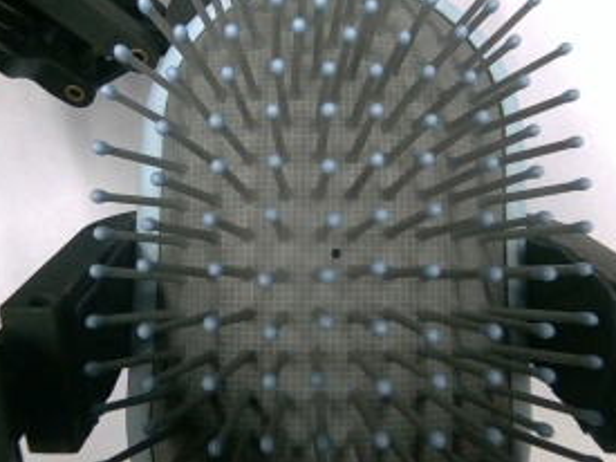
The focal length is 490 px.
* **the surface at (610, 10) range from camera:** 16 centimetres
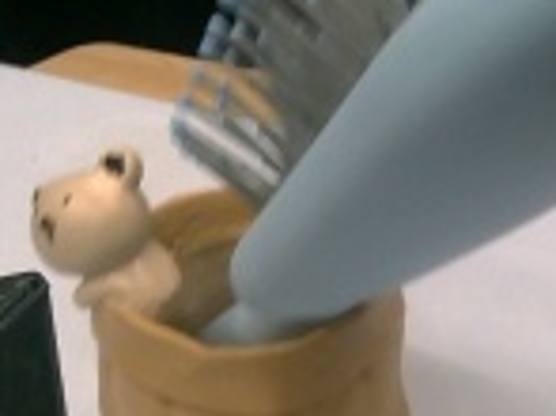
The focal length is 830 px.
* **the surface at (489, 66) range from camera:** 9 centimetres
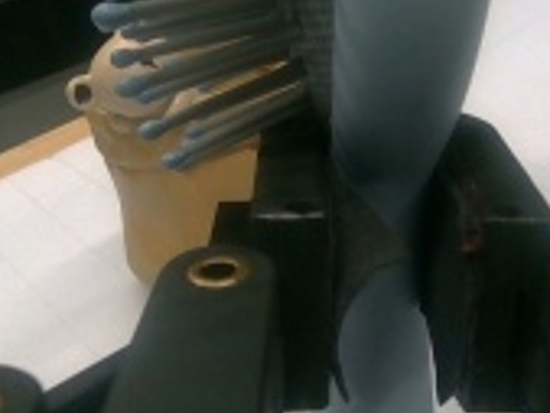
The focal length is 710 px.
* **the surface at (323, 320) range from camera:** 9 centimetres
